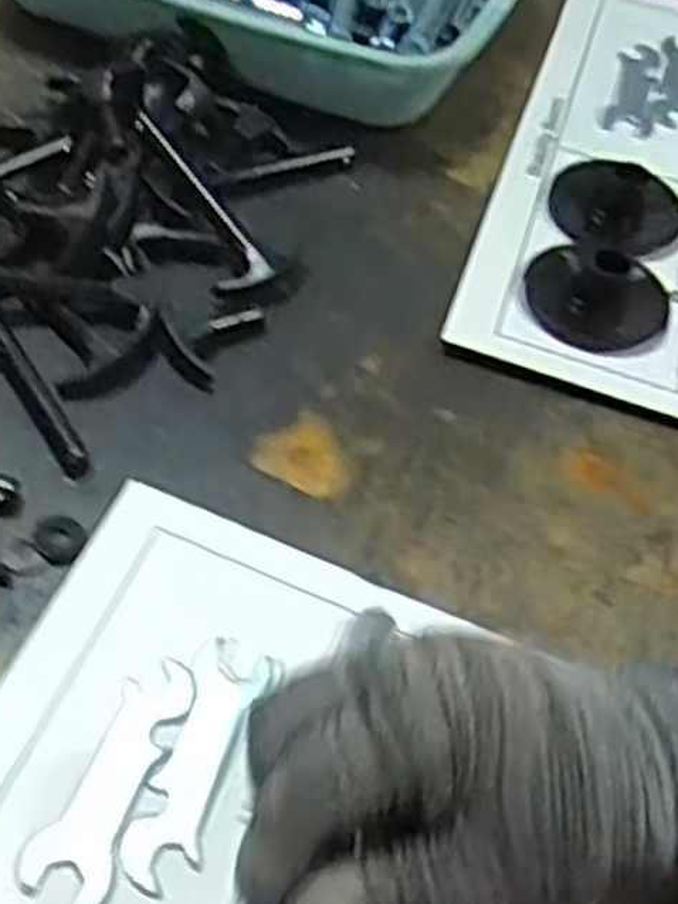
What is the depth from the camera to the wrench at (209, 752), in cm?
37.8
